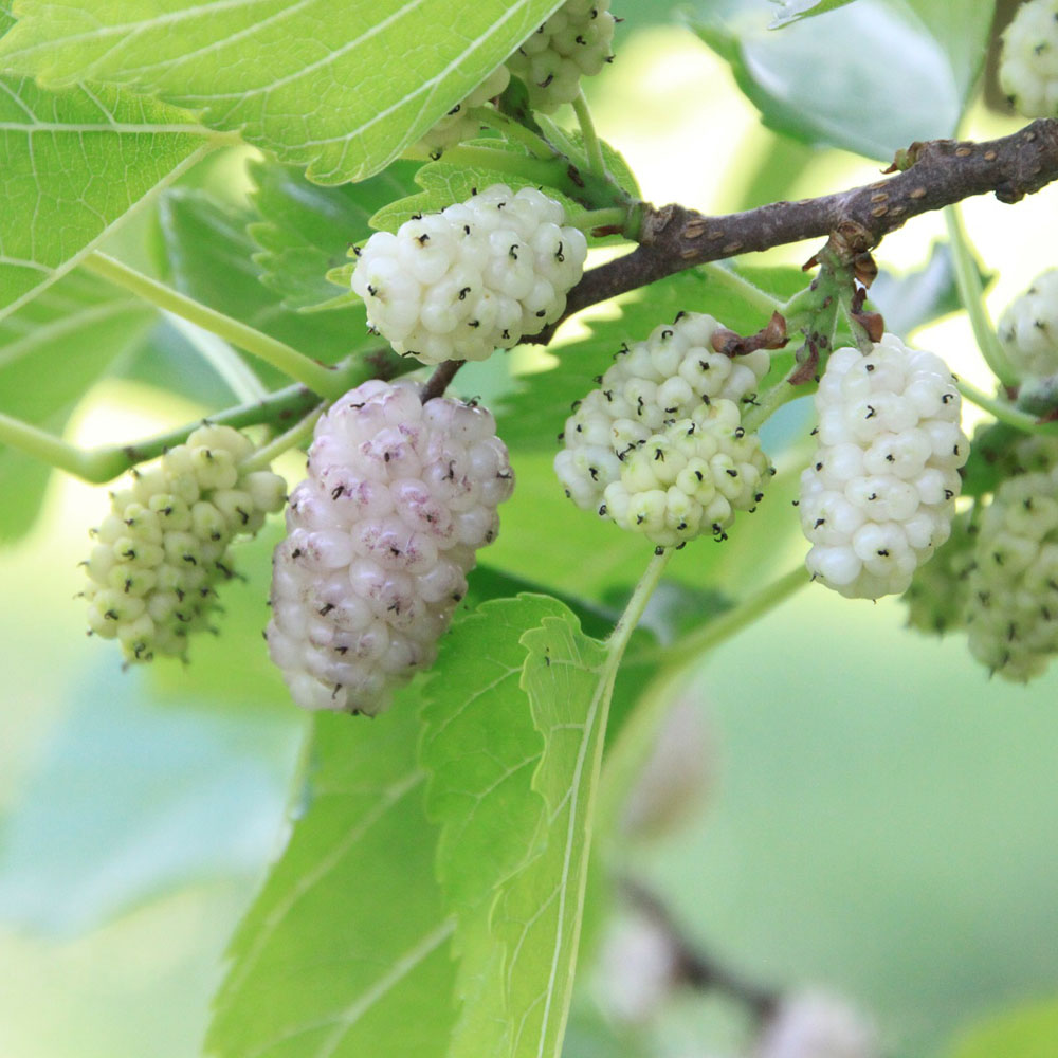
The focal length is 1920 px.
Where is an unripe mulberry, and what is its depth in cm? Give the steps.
Location: (380, 543)
Edge pixels: (316, 708), (437, 400)
Apparent span = sqrt((437 - 316)**2 + (708 - 400)**2) = 331 px
Physical span ~ 2.4 cm
Distance from the camera = focal length * physical span / apparent span = 1920 * 2.4 / 331 = 13.9 cm
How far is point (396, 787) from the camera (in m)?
0.167
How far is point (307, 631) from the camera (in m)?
0.142
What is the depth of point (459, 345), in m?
0.132
